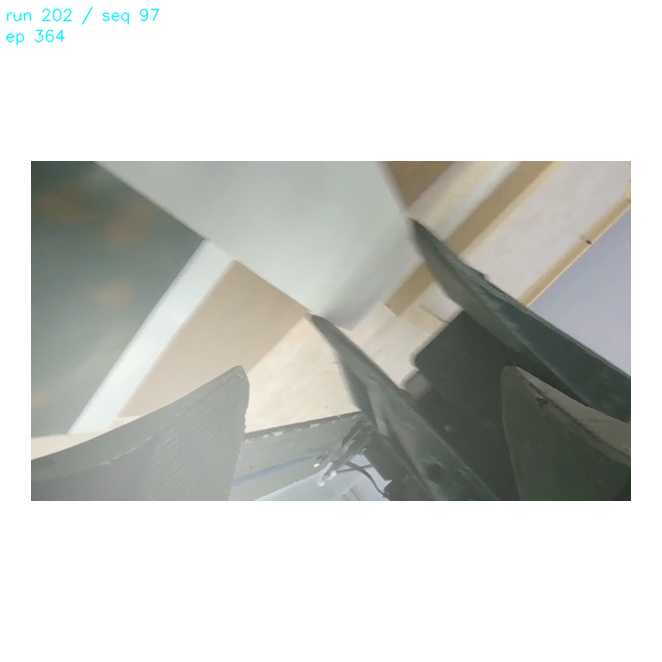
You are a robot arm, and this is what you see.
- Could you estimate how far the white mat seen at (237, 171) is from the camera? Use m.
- 0.104 m
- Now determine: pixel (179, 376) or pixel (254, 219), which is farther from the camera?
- pixel (179, 376)
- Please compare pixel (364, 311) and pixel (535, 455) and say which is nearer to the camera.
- pixel (535, 455)
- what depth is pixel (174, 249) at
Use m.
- 0.161 m
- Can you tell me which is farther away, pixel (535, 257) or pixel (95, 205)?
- pixel (535, 257)
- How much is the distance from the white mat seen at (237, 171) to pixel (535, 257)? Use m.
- 0.521 m
